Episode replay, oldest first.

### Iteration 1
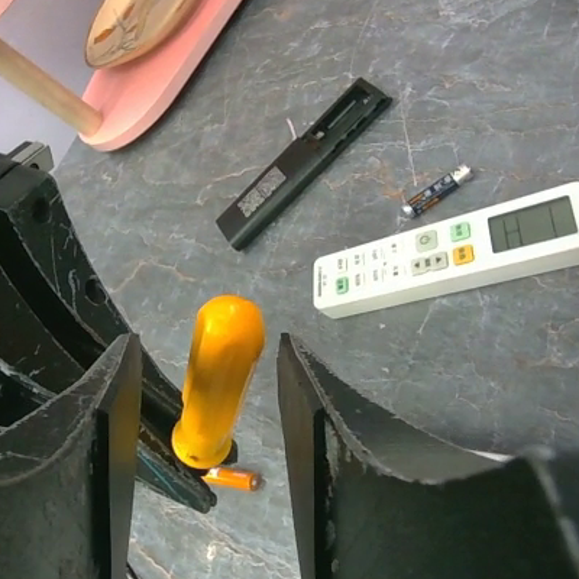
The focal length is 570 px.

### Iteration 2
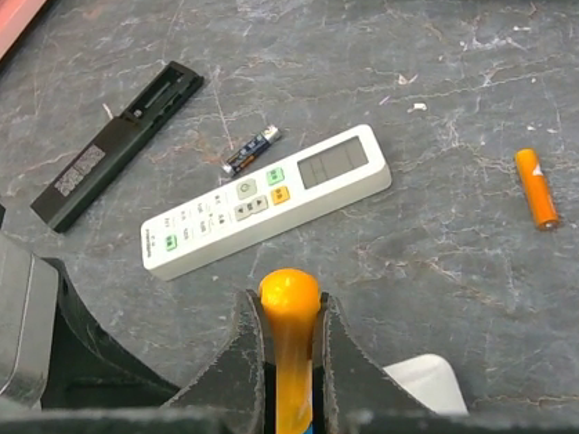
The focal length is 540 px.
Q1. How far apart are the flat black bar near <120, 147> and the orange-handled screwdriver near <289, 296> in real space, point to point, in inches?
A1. roughly 11.3 inches

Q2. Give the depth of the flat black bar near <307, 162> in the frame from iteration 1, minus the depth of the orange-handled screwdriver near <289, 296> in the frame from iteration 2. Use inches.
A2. 10.7 inches

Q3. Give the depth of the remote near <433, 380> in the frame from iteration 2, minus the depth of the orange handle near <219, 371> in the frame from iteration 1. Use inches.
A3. 3.5 inches

